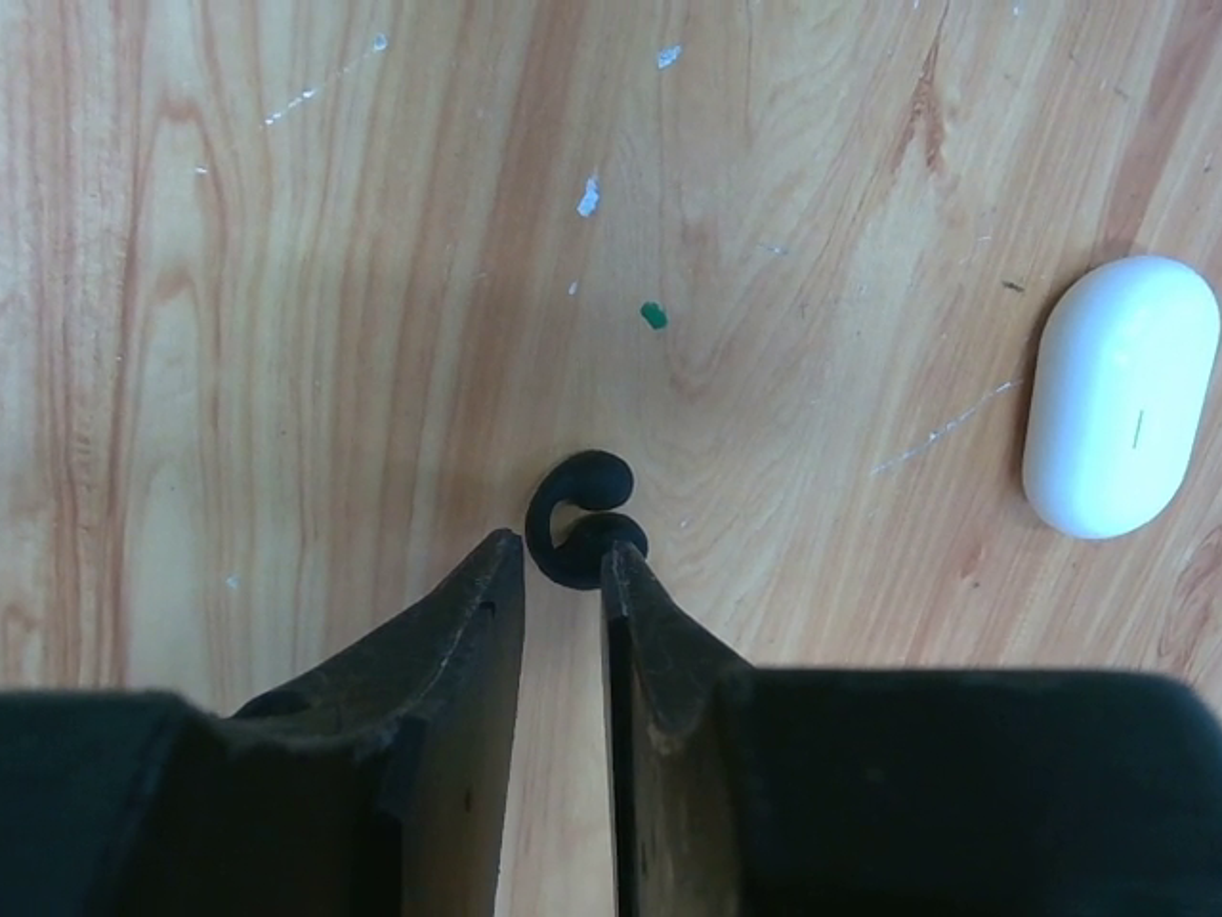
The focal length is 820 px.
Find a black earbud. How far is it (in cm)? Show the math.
Position in the image: (590, 478)
Endpoints: (526, 534), (618, 513)
Size in pixels = √((618 − 526)² + (534 − 513)²) = 94 px
Actual size ≈ 1.9 cm
Depth = focal length × actual size ÷ size in pixels = 820 × 1.9 ÷ 94 = 16.6 cm
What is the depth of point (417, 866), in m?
0.068
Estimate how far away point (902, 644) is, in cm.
21.3
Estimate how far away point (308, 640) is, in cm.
15.2
